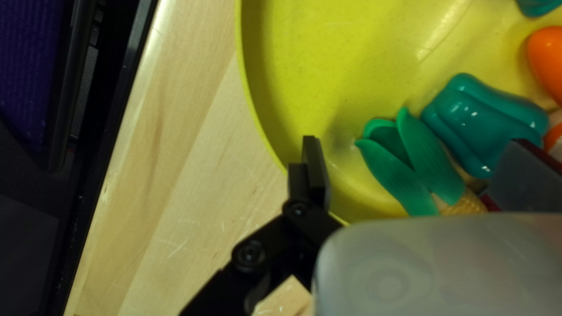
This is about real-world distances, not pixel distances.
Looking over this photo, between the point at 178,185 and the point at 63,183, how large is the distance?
0.246 feet

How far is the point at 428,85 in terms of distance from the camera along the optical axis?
165 millimetres

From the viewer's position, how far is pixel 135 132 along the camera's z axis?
0.618 ft

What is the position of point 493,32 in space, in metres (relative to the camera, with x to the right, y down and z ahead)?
(0.105, -0.061, 0.152)

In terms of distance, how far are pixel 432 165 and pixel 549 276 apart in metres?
0.098

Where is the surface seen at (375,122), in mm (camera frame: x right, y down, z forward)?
(52, -18, 167)

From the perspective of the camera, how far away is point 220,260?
0.786 feet

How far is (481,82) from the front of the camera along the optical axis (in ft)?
0.528

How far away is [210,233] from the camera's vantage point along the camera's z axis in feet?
0.743

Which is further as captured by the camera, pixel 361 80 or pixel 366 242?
pixel 361 80

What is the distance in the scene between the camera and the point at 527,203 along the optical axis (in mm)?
126

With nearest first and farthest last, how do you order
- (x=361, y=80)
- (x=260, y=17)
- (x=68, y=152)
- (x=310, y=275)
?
1. (x=310, y=275)
2. (x=260, y=17)
3. (x=361, y=80)
4. (x=68, y=152)

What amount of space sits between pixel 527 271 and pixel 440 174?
0.329ft

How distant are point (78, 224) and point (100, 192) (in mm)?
39

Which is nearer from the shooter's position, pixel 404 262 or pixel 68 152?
pixel 404 262

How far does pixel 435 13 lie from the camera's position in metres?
0.149

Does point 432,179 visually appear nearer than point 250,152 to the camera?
Yes

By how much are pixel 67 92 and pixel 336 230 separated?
14.8 centimetres

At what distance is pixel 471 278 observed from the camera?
0.063 metres

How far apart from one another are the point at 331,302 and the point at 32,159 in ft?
0.663

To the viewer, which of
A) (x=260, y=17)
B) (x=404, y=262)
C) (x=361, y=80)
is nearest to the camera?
(x=404, y=262)

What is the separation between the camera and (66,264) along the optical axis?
248 millimetres

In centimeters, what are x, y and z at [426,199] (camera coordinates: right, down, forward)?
(7.8, 2.3, 16.3)
